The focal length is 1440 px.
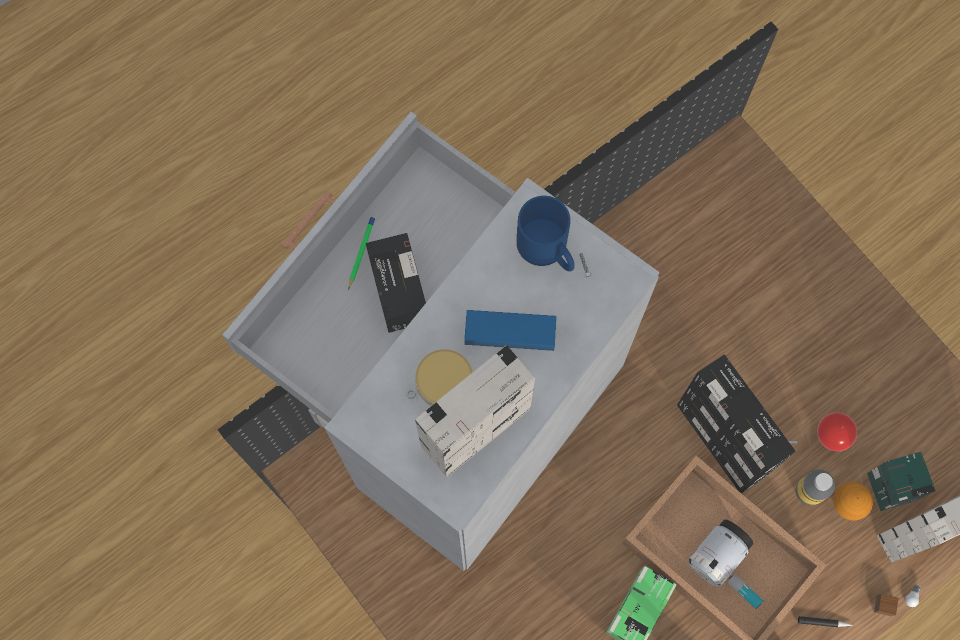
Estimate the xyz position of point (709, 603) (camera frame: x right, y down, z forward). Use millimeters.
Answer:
(407, 502, 2551)

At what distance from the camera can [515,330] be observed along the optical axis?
2.13 meters

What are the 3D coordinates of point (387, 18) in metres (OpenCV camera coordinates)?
(-0.256, -0.834, 3.984)

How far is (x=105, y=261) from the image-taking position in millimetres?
3797

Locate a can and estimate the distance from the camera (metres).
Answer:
(440,374), 2.110 metres

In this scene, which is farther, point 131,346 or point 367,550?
point 131,346

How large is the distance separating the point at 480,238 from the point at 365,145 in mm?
1744

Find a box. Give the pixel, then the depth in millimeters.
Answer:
[641,606], 2552 millimeters

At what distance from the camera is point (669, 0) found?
13.117 feet

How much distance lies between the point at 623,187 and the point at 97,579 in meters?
1.73

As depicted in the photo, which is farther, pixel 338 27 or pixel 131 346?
pixel 338 27

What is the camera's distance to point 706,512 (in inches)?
104.97

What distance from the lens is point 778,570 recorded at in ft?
8.65

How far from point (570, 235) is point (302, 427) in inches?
27.76

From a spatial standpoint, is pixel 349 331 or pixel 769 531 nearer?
pixel 349 331

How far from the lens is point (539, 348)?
7.043ft

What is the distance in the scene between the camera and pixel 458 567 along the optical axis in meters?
2.64

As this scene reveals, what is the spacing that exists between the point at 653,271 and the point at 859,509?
0.73 meters

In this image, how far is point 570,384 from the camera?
214.2cm
